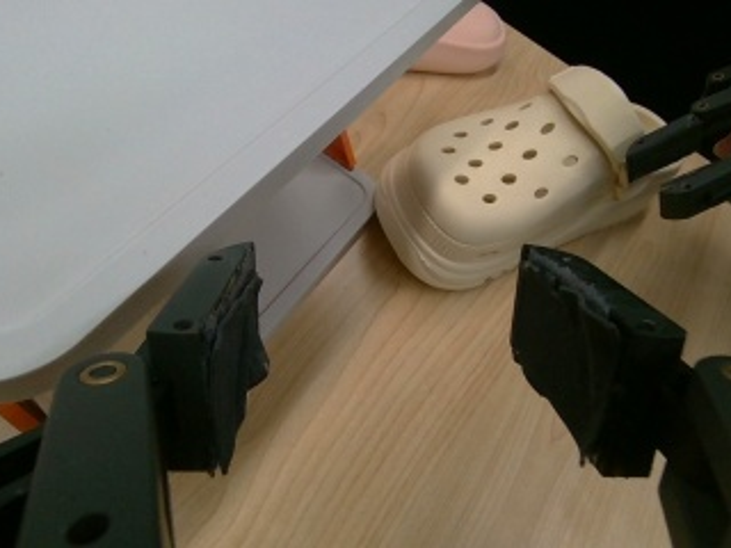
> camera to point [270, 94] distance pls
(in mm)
133
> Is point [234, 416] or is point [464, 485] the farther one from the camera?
point [464, 485]
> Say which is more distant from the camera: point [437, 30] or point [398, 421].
point [398, 421]
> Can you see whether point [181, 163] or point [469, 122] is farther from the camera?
point [469, 122]
